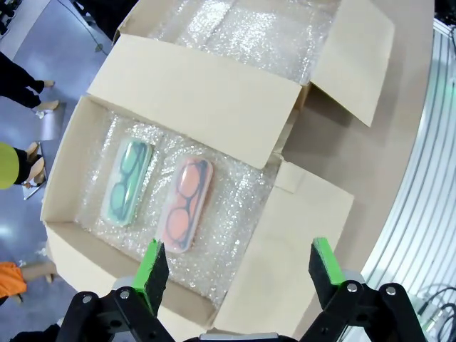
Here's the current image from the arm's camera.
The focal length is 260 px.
The box at (x=152, y=81) and the pink case at (x=181, y=211) are 22.1 cm apart.
From where the picture was taken, the pink case at (x=181, y=211) is about 43.5 cm away.
The longest measurement of the pink case at (x=181, y=211) is around 17.2 cm.
